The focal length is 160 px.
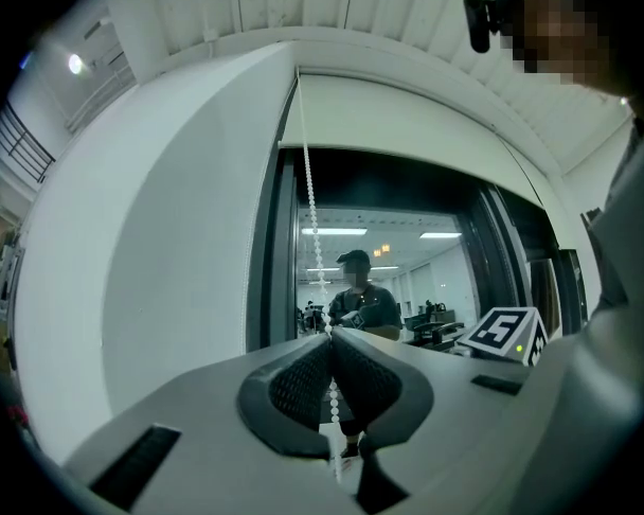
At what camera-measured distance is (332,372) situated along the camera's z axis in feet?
0.32

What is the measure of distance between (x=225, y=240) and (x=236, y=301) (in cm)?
10.1

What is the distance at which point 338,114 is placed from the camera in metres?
0.43

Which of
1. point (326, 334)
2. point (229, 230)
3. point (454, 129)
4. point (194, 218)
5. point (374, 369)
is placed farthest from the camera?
point (454, 129)

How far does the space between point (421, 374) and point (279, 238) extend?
343mm

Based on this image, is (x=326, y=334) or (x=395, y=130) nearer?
(x=326, y=334)

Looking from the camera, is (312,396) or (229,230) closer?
(312,396)

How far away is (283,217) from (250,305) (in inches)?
8.28

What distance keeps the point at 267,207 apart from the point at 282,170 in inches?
6.11

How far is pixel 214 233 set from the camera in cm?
18.8

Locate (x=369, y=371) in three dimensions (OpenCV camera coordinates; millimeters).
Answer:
(23, 57, 68)

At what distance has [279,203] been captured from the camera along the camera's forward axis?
38.1 cm

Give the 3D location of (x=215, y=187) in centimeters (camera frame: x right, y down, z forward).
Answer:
(-14.0, -9.2, 17.7)

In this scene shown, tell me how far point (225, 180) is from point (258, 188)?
0.14 m

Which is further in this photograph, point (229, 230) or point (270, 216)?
point (270, 216)

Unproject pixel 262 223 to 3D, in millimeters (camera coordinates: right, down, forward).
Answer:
(-128, -73, 325)

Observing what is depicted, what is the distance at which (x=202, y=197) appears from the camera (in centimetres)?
15.6

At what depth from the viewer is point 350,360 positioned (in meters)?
0.08

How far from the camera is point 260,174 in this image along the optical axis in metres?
0.33

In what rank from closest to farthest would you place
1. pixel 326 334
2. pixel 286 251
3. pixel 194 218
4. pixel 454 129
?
pixel 326 334
pixel 194 218
pixel 286 251
pixel 454 129

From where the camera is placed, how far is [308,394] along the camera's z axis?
72 millimetres

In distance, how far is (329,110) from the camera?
0.44 meters

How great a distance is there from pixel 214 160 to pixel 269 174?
21.8 cm
